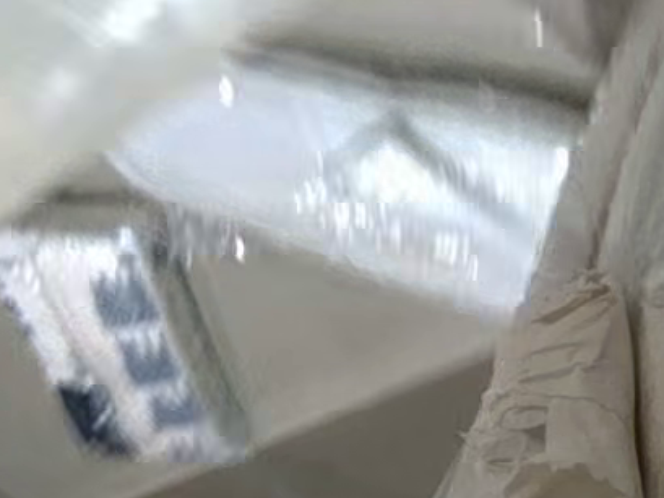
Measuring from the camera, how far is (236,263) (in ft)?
1.90

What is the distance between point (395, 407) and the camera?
60.6 centimetres

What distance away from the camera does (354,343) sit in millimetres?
604

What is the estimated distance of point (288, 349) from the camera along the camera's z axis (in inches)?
24.43

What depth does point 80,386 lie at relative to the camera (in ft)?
2.11

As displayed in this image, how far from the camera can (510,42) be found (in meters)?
0.42

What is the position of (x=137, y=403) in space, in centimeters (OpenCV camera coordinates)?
(-11.1, 9.1, 64.0)

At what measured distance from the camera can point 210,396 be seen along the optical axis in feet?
2.06

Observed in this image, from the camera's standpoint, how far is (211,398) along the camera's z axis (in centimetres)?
62.6

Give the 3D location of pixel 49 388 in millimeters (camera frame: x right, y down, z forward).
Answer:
(-179, 92, 721)

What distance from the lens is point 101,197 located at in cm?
53.3

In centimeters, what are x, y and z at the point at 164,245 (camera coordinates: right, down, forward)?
(-8.0, 0.0, 55.2)
